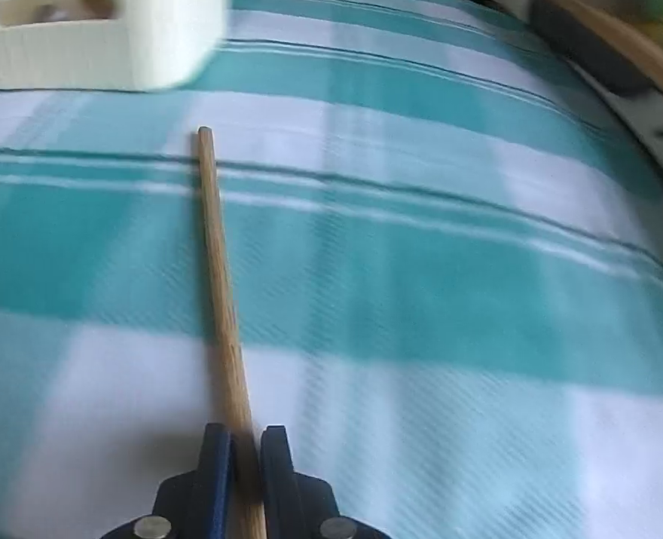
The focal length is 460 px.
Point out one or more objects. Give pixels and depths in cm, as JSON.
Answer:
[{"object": "chopstick", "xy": [225, 292], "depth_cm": 15.4}, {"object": "checked cloth", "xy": [478, 322], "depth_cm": 16.8}]

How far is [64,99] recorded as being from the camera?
23.4 centimetres

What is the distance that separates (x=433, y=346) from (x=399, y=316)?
0.64 inches

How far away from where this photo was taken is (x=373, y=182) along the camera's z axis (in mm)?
214

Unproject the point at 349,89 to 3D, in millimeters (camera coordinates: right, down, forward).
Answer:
(15, -114, 280)

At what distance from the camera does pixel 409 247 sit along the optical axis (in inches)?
7.40

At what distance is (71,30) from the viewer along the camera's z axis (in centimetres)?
21.2

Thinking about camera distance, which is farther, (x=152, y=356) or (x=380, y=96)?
(x=380, y=96)

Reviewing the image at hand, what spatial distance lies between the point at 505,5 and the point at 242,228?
2.049ft

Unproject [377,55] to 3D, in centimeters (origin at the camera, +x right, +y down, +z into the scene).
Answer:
(4.2, -16.6, 33.4)

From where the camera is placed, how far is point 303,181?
206mm

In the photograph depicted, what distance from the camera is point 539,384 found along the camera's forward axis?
154mm

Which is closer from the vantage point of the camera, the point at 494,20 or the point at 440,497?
the point at 440,497

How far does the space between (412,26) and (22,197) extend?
388 mm

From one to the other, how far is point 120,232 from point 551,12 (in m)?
0.537

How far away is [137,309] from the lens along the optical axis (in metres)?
0.145

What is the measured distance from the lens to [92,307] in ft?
0.466

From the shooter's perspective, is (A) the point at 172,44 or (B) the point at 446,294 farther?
(A) the point at 172,44
